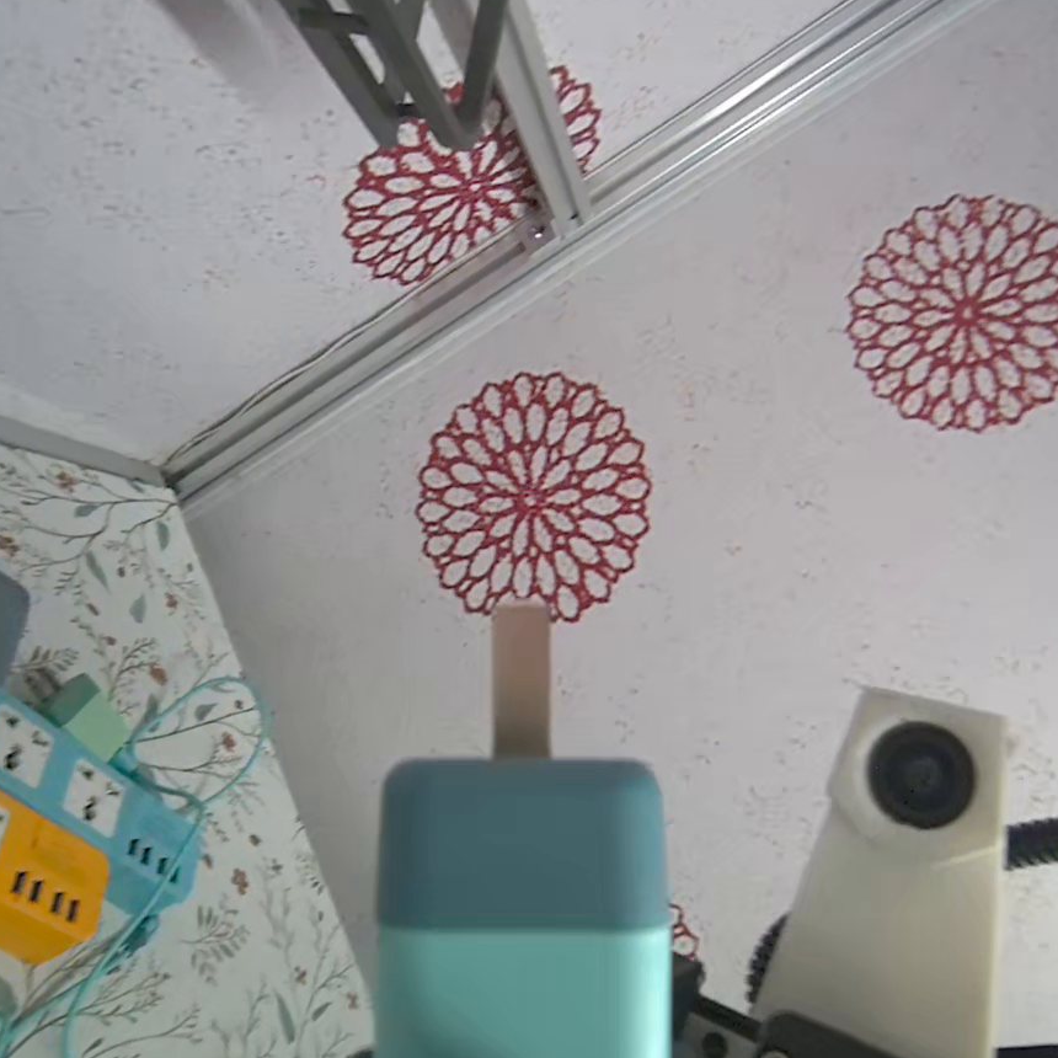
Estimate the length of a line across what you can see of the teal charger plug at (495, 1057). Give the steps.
Physical size ≈ 2.6 cm
Edge pixels: (373, 1057), (672, 1057)
Size in the image = 672 − 373 = 299 px
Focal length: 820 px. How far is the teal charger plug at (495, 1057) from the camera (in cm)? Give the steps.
Depth = focal length × physical size / size in the image = 820 × 2.6 / 299 = 7.1 cm
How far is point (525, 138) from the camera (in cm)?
54.5
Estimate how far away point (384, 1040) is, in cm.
7.3
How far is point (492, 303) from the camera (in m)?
0.696
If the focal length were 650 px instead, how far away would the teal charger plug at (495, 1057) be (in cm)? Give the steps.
Depth = focal length × physical size / size in the image = 650 × 2.6 / 299 = 5.7 cm
